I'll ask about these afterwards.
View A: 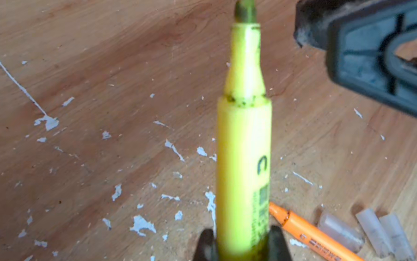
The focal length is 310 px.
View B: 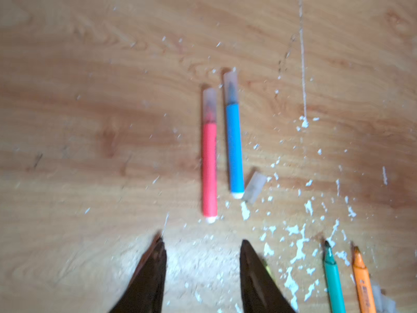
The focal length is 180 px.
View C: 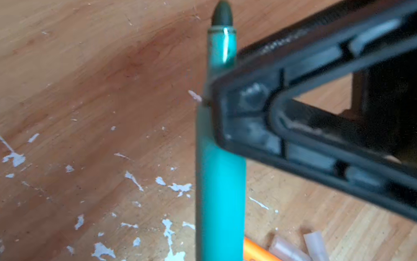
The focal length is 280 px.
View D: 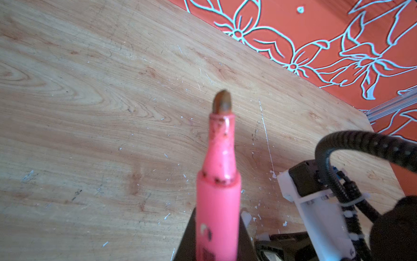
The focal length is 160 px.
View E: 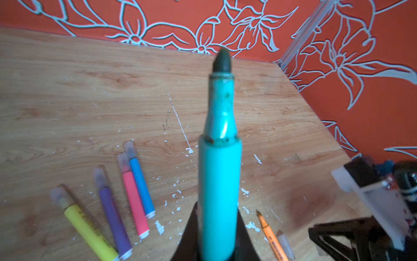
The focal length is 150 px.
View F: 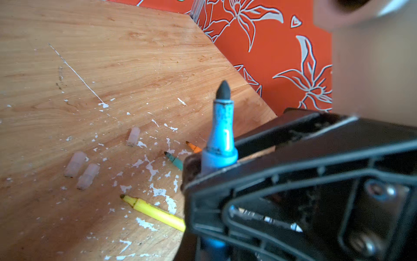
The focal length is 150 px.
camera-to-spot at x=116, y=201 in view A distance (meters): 0.256
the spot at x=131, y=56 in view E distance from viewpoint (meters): 0.430
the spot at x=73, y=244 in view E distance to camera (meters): 0.198
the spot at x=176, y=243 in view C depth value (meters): 0.247
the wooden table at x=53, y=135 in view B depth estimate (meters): 0.153
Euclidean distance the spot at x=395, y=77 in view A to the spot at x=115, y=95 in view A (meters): 0.250
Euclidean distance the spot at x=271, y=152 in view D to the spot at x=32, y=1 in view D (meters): 0.485
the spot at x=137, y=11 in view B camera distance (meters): 0.178
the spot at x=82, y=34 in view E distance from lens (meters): 0.426
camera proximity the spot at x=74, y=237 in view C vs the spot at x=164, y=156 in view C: spot at x=74, y=237 in view C
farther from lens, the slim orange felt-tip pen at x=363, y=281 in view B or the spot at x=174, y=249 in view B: slim orange felt-tip pen at x=363, y=281 in view B
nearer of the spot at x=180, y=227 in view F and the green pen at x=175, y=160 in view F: spot at x=180, y=227 in view F
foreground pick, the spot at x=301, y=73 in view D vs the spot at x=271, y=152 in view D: spot at x=271, y=152 in view D
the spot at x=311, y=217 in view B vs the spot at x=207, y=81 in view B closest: spot at x=207, y=81 in view B
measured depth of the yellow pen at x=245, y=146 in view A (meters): 0.075
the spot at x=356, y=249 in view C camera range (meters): 0.271
